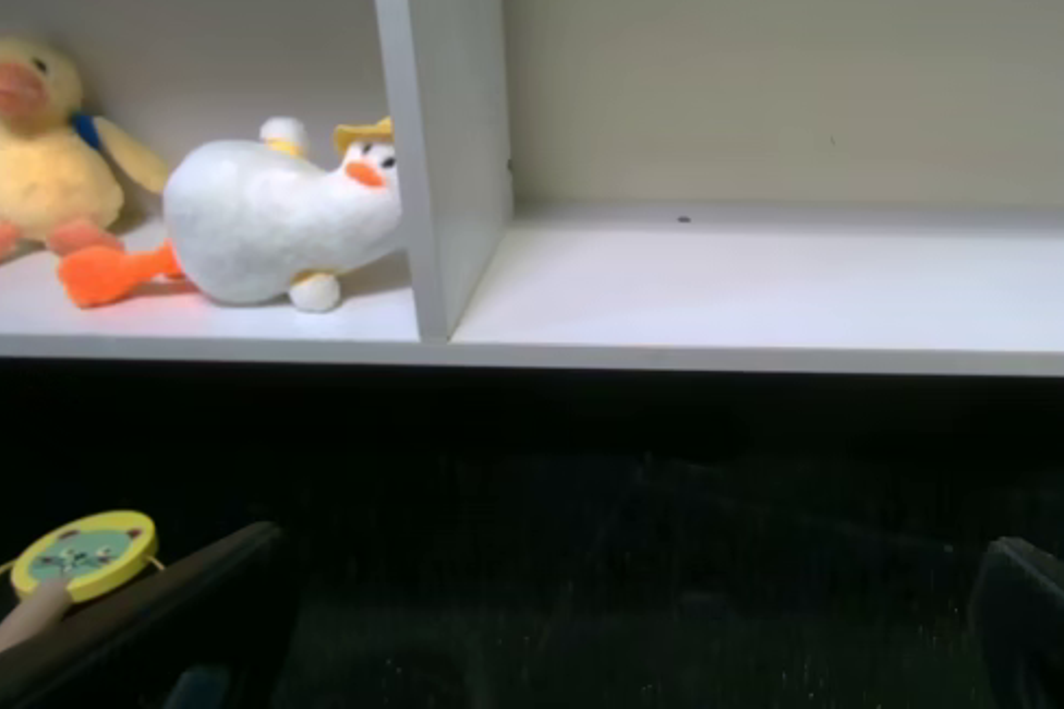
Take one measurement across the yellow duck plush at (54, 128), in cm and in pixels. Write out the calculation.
Physical span ~ 11.2 cm
Edges: (54, 51), (54, 251)
Span in pixels = 251 - 51 = 200 px
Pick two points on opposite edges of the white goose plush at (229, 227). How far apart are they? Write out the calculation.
Physical span ~ 7.3 cm
Edges: (228, 302), (231, 143)
Span in pixels = sqrt((231 - 228)**2 + (302 - 143)**2) = 159 px
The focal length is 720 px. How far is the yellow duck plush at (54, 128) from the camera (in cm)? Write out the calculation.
Distance from the camera = focal length * physical span / span in pixels = 720 * 11.2 / 200 = 40.3 cm
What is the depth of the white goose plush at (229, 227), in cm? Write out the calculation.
Distance from the camera = focal length * physical span / span in pixels = 720 * 7.3 / 159 = 33.1 cm
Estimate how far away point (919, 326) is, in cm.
33.4
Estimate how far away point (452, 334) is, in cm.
32.2
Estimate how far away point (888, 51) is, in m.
0.43
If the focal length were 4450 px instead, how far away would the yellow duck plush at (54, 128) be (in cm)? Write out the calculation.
Distance from the camera = focal length * physical span / span in pixels = 4450 * 11.2 / 200 = 249.2 cm
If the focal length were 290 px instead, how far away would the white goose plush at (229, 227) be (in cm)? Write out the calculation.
Distance from the camera = focal length * physical span / span in pixels = 290 * 7.3 / 159 = 13.3 cm
